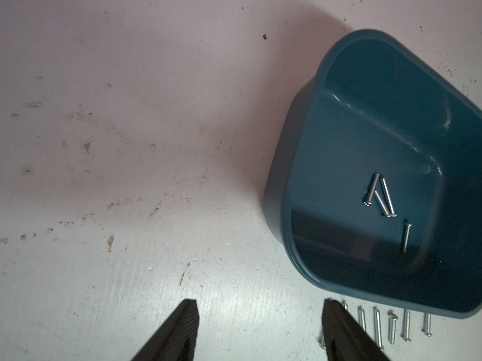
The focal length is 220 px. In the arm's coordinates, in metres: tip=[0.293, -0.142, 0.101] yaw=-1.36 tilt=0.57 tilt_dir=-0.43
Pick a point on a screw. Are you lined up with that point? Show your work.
Screw: pixel (392, 316)
Spot straight below the gripper: (219, 253)
Error right in the picture ≈ 0.198 m
Error up in the picture ≈ -0.089 m
Picture right, in the arm's axes = (cos(yaw), sin(yaw)) = (cos(-1.36), sin(-1.36)) = (0.209, -0.978)
Picture up, in the arm's axes = (-sin(yaw), cos(yaw)) = (0.978, 0.209)
Move = error right · picture right + error up · picture up = 0.198 · (0.209, -0.978) + (-0.089) · (0.978, 0.209) = (-0.046, -0.212) m
Target = tip + move = (0.293, -0.142) + (-0.046, -0.212) = (0.247, -0.354) m
Length of the move = √((-0.046)² + (-0.212)²) = 0.217 m
Lined up (within 0.02 m)? 0.217 ≥ 0.02, so no
